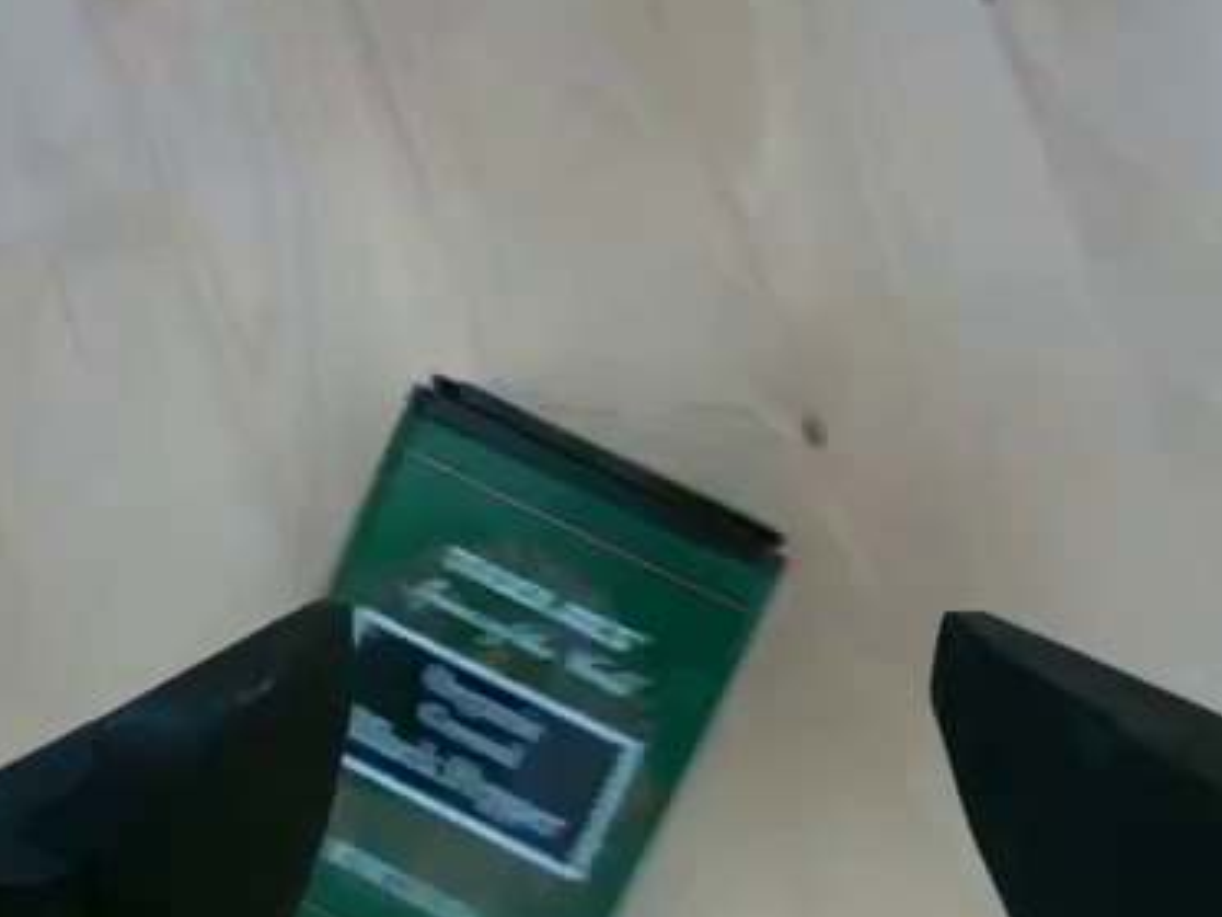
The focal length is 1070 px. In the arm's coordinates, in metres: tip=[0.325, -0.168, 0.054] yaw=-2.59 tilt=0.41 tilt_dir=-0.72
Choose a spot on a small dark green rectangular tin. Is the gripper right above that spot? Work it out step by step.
Small dark green rectangular tin: at (556, 586)
Where the gripper would land: (656, 632)
Error right in the picture ≈ -0.013 m
Error up in the picture ≈ 0.006 m
Picture right, in the arm's axes = (cos(yaw), sin(yaw)) = (cos(-2.59), sin(-2.59)) = (-0.852, -0.524)
Picture up, in the arm's axes = (-sin(yaw), cos(yaw)) = (0.524, -0.852)
Move = error right * picture right + error up * picture up = -0.013 * (-0.852, -0.524) + 0.006 * (0.524, -0.852) = (0.014, 0.002) m
Target = tip + move = (0.325, -0.168) + (0.014, 0.002) = (0.339, -0.166) m
Distance to move = sqrt(0.014^2 + 0.002^2) = 0.014 m
Lined up (within 0.02 m)? 0.014 < 0.02, so yes
